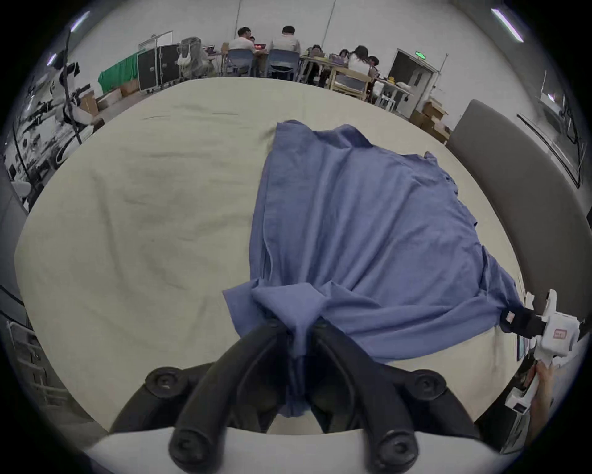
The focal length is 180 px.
Question: camera to the spot at pixel column 208, row 94 longer than camera to the spot at pixel column 356, row 93?
A: Yes
B: No
Answer: B

Question: depth of the spot at pixel column 331, row 294
A: 2cm
B: 8cm
C: 15cm
D: 4cm
Answer: C

Question: please estimate depth for the spot at pixel column 315, row 172
A: 26cm
B: 6cm
C: 12cm
Answer: A

Question: How much further from the lens than the spot at pixel column 294, row 241 is the spot at pixel column 446, row 201?
A: 12cm
B: 6cm
Answer: A

Question: What's the length of the vector from the spot at pixel column 331, row 294 to the spot at pixel column 294, row 241?
A: 7cm
B: 11cm
C: 4cm
Answer: A

Question: Work out how far the spot at pixel column 417, row 247 is from the camera's viewpoint.
A: 73cm
B: 40cm
C: 22cm
Answer: C

Question: Next, the distance between the spot at pixel column 315, row 172 and the spot at pixel column 417, row 247.
A: 19cm
B: 9cm
Answer: A

